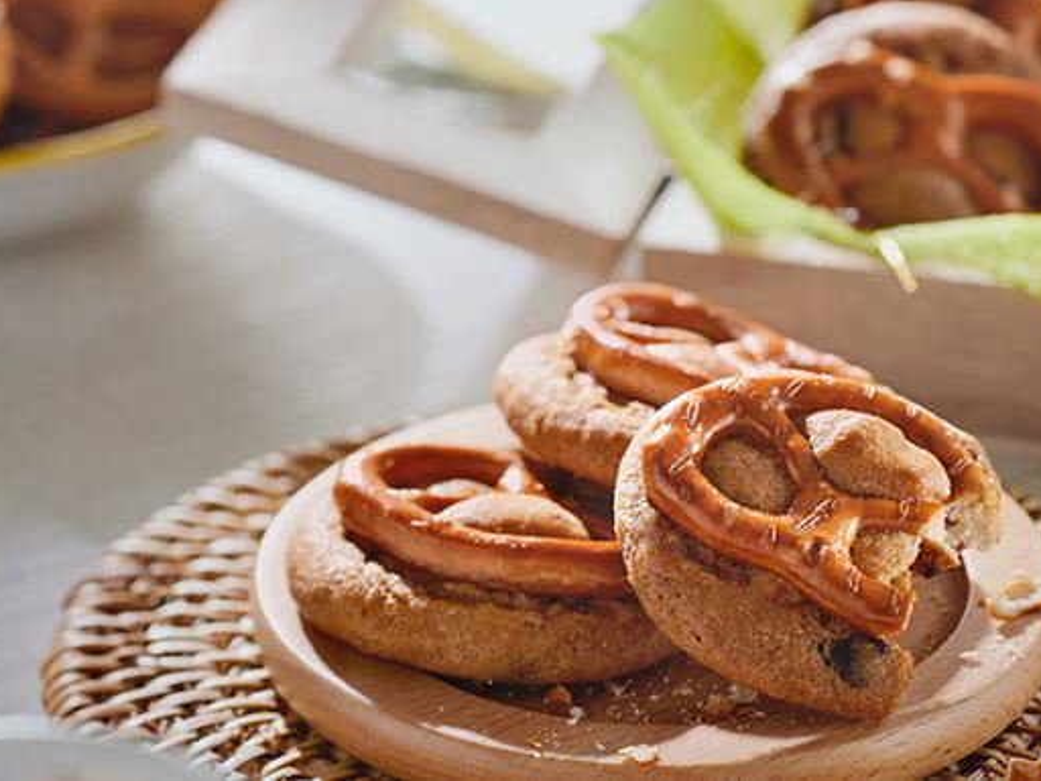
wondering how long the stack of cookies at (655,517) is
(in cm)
I make the stack of cookies at (655,517) about 10.9 cm.
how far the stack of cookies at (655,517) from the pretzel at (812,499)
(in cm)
2.4 cm or so.
